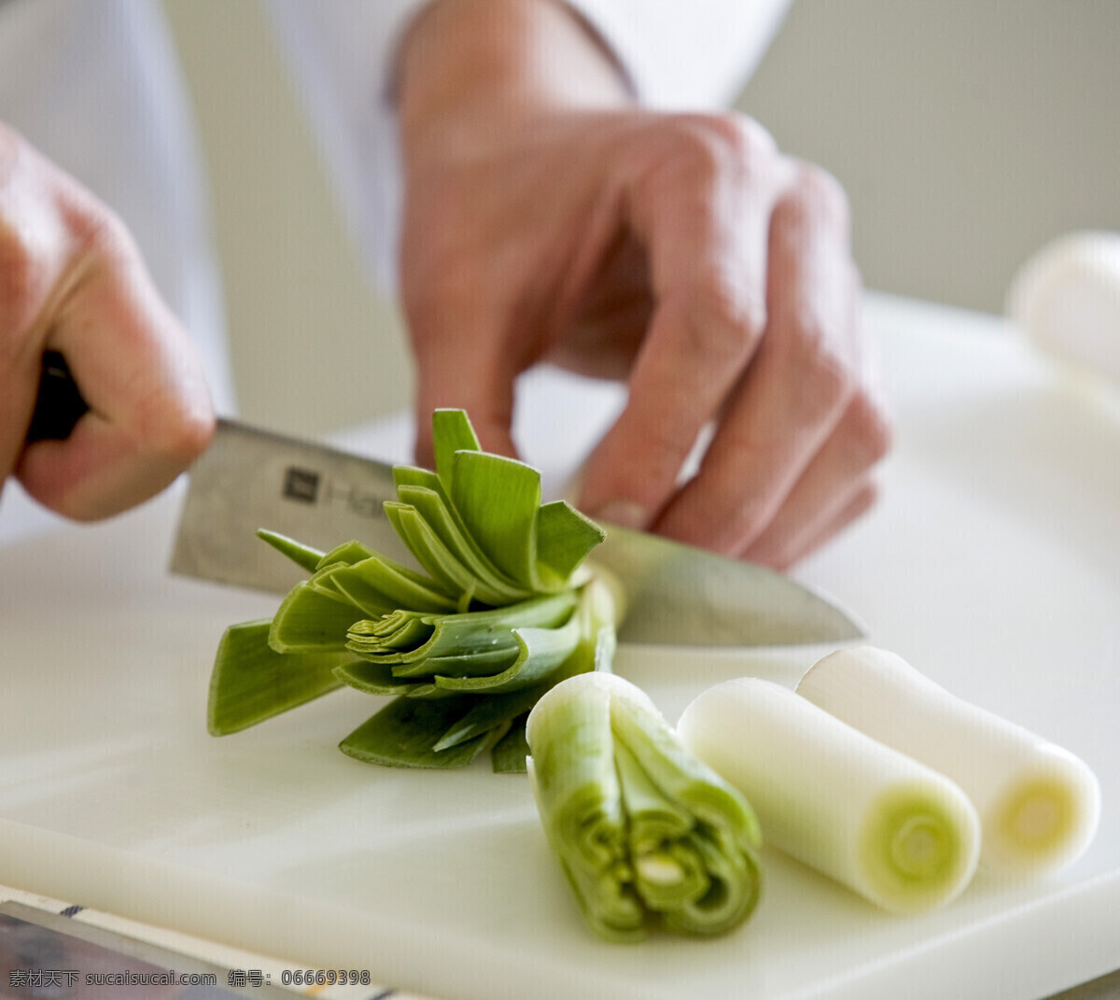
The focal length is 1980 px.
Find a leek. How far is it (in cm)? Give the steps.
Position in the image: (433, 615)
Edges: (212, 724), (601, 535)
Size in the image = sqrt((601 - 212)^2 + (724 - 535)^2) = 432 px
Physical size: about 9.9 cm
Depth = focal length * physical size / size in the image = 1980 * 9.9 / 432 = 45.4 cm
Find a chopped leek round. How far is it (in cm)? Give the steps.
Position in the image: (836, 794)
Edges: (695, 699), (967, 881)
Size in the image = sqrt((967 - 695)^2 + (881 - 699)^2) = 327 px
Physical size: about 6.5 cm
Depth = focal length * physical size / size in the image = 1980 * 6.5 / 327 = 39.4 cm
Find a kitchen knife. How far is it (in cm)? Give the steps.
Position in the image: (353, 509)
Edges: (28, 442), (862, 632)
Size in the image = sqrt((862 - 28)^2 + (632 - 442)^2) = 855 px
Physical size: about 23.0 cm
Depth = focal length * physical size / size in the image = 1980 * 23.0 / 855 = 53.3 cm
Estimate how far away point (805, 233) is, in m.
0.591
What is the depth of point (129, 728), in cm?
47.7
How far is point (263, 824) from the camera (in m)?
0.433
